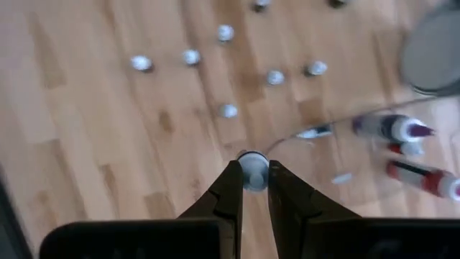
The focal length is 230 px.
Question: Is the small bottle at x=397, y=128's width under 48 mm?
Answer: yep

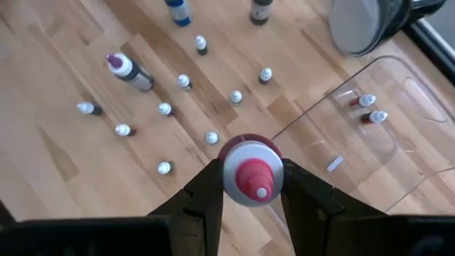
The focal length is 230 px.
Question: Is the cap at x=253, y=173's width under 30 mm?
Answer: yep

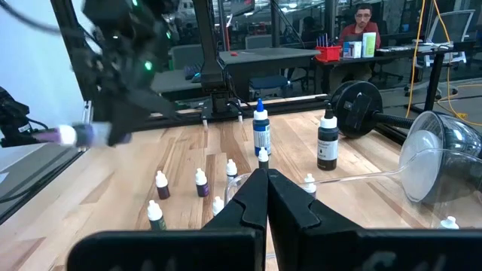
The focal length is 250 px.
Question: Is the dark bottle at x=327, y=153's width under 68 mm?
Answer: yep

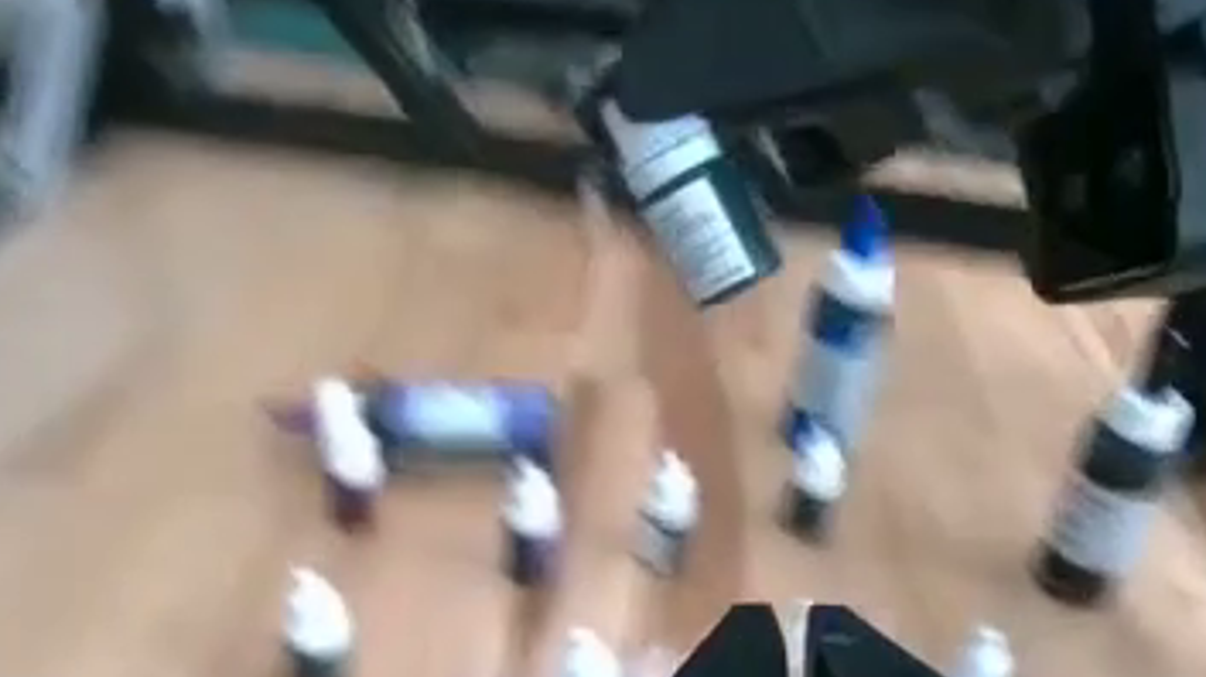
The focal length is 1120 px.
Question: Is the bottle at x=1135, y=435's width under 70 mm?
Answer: yep

